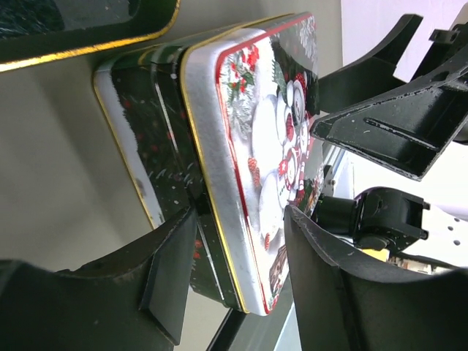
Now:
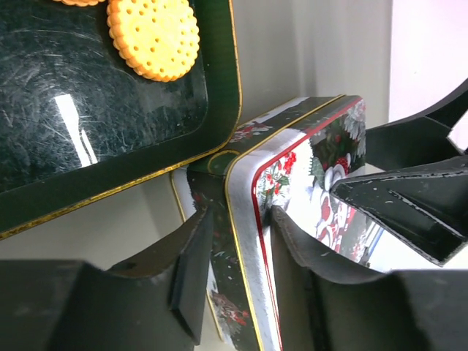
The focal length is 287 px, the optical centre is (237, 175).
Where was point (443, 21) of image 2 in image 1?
out of view
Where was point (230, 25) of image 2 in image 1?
out of view
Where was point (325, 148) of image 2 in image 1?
moved
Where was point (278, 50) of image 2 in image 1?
out of view
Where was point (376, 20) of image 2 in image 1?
out of view
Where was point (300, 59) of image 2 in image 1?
out of view
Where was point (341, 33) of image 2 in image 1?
out of view
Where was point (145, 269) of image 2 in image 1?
on the gripper
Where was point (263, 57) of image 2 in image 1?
out of view
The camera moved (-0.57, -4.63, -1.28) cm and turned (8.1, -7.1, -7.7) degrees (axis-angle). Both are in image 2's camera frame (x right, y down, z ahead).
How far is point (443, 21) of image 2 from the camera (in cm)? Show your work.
Same point in image 1: out of view, so can't triangulate
Depth by eye ≈ 46.7 cm
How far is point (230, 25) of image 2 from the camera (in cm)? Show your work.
Same point in image 1: out of view, so can't triangulate
Depth by eye ≈ 16.0 cm
